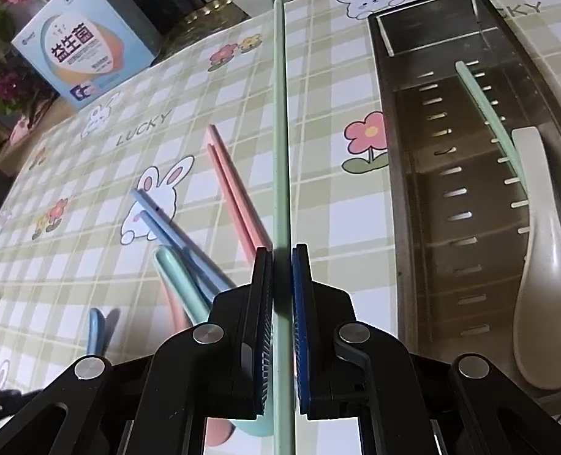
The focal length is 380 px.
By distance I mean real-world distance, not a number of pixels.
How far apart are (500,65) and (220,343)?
0.264 m

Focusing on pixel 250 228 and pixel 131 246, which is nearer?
pixel 250 228

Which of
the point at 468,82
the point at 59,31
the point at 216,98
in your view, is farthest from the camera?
the point at 59,31

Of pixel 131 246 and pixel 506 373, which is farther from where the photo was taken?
pixel 131 246

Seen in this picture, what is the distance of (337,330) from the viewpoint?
82 millimetres

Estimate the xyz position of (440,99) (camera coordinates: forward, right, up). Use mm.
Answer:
(237, 112, 87)

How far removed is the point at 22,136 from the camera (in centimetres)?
96.6

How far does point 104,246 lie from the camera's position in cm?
34.2

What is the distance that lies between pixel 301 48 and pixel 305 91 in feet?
0.260

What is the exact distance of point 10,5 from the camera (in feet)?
2.551

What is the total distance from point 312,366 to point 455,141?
191 millimetres

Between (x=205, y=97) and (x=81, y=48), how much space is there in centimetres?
43.0

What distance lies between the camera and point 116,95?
57.6 cm

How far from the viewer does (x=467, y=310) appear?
16.5 cm

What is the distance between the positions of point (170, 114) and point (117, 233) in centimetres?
16.3

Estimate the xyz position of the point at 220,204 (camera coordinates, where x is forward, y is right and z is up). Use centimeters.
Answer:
(29.0, -4.6, 1.7)

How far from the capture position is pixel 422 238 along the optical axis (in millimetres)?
195

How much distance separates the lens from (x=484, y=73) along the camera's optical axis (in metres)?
0.228

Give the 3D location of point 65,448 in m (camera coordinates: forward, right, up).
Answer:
(0.050, -0.036, -0.040)

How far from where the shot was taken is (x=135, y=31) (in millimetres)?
596

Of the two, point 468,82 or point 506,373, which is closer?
point 506,373

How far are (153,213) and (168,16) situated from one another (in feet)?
1.891

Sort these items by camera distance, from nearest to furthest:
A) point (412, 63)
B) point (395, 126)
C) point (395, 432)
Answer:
point (395, 432) < point (395, 126) < point (412, 63)
